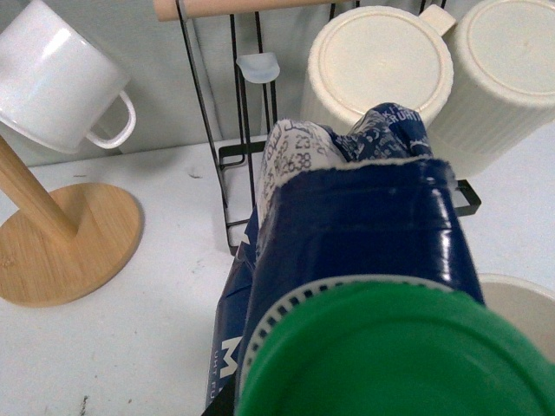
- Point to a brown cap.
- Not found.
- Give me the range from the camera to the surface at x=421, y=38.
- 180 millimetres.
